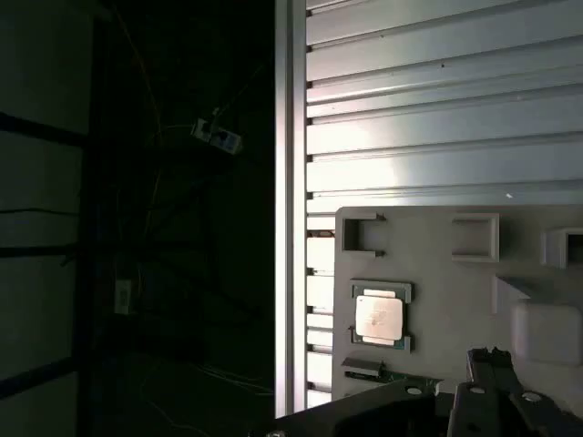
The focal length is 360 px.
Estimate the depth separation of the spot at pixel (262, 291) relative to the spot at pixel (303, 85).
approximately 0.9m
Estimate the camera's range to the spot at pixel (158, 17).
approximately 1.6m
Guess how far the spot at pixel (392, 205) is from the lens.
approximately 0.3m
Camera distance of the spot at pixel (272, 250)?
approximately 1.3m
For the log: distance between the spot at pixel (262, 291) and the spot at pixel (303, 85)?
approximately 1.0m
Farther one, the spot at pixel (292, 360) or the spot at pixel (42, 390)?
the spot at pixel (42, 390)
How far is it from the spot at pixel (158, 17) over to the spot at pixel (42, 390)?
approximately 1.6m
